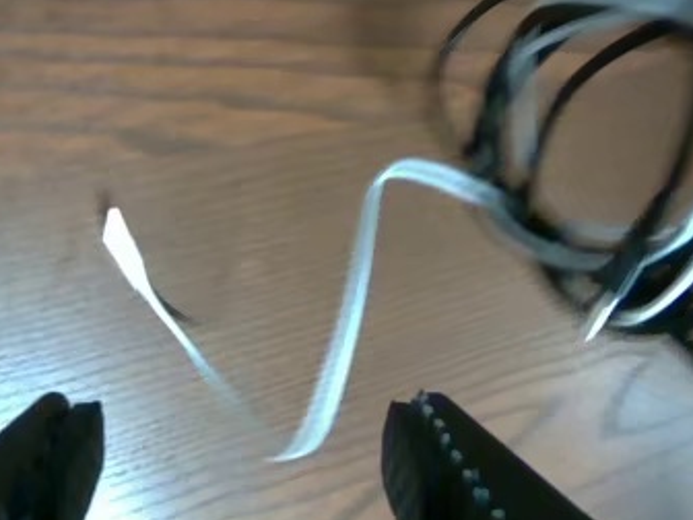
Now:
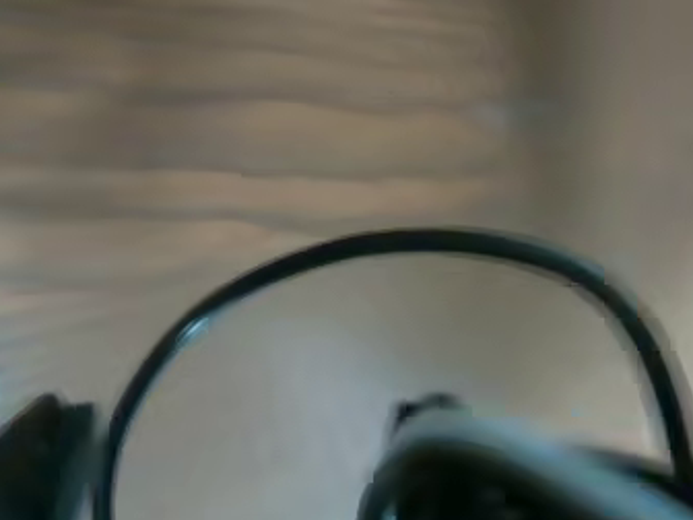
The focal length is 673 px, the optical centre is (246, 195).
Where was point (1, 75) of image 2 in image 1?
[290, 3]
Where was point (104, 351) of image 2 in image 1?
[365, 163]
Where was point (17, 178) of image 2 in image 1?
[305, 57]
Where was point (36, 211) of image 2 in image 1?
[316, 75]
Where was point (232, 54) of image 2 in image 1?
out of view
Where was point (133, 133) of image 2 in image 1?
[360, 29]
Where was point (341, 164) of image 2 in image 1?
[503, 43]
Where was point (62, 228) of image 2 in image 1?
[331, 85]
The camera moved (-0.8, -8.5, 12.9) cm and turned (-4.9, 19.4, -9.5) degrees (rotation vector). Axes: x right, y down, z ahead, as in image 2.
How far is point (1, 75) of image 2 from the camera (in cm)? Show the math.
In image 1: (290, 3)
Lens distortion: small
Corrected for the turn = (290, 3) rotated by (4.9, -19.4, 9.5) degrees = (95, -77)
Disparity in y = -77 − 75 = -152 px
Pixels from centre = -77 − 195 = -272 px
Depth = (focal length × move down − pixels from centre × move ahead) ÷ disparity = (673 × (-8.5) − (-272) × 12.9) ÷ (-152) = (-5720.5 − (-3508.8)) ÷ (-152) = -2211.7 ÷ (-152) = 14.6 cm
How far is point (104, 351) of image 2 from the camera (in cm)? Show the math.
In image 1: (365, 163)
Lens distortion: small
Corrected for the turn = (365, 163) rotated by (4.9, -19.4, 9.5) degrees = (144, 106)
Disparity in y = 106 − 351 = -245 px
Pixels from centre = 106 − 195 = -89 px
Depth = (focal length × move down − pixels from centre × move ahead) ÷ disparity = (673 × (-8.5) − (-89) × 12.9) ÷ (-245) = (-5720.5 − (-1148.1)) ÷ (-245) = -4572.4 ÷ (-245) = 18.7 cm
